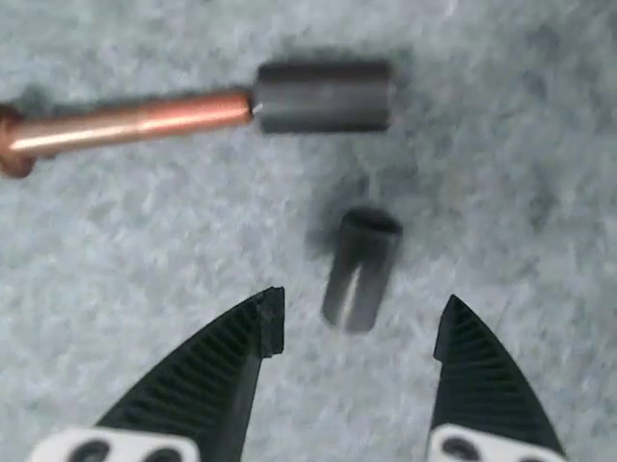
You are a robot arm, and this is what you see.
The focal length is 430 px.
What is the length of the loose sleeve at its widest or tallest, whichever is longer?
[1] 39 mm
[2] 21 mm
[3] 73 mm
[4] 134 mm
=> 1
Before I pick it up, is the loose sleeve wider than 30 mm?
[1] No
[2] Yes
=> 1
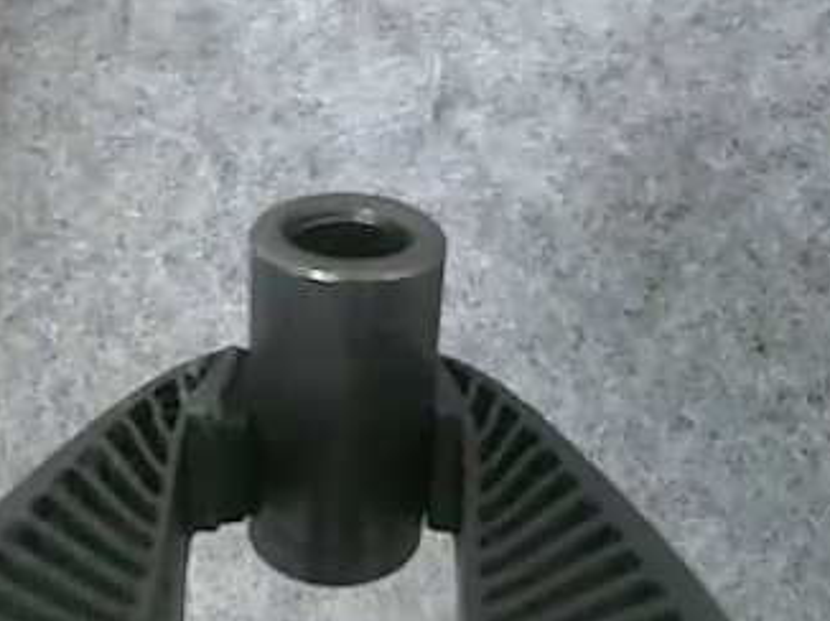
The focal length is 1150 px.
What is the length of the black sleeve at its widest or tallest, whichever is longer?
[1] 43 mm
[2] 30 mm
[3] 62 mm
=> 1
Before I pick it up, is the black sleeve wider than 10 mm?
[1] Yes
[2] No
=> 1
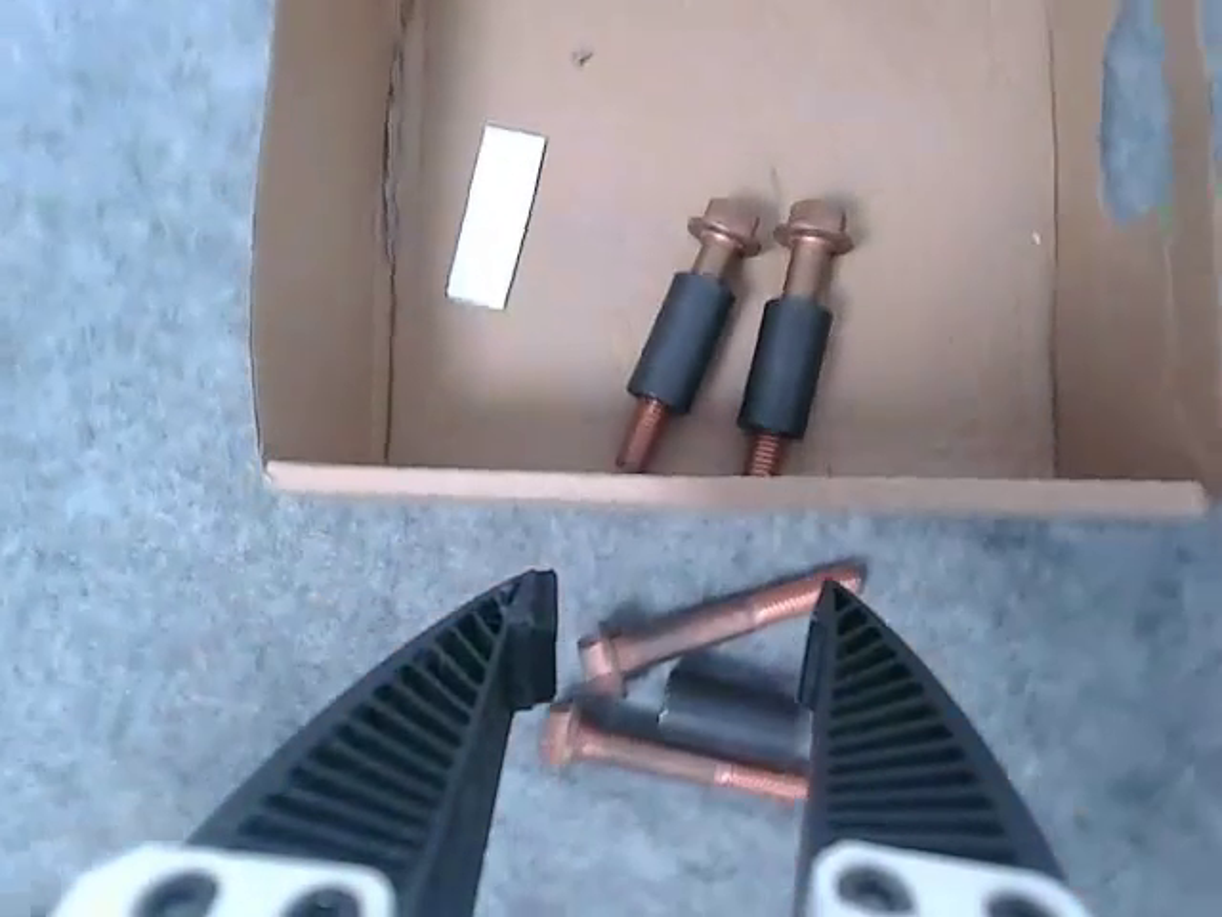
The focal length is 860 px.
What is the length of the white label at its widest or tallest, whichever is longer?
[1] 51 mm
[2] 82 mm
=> 1
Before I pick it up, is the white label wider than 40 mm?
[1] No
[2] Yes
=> 1
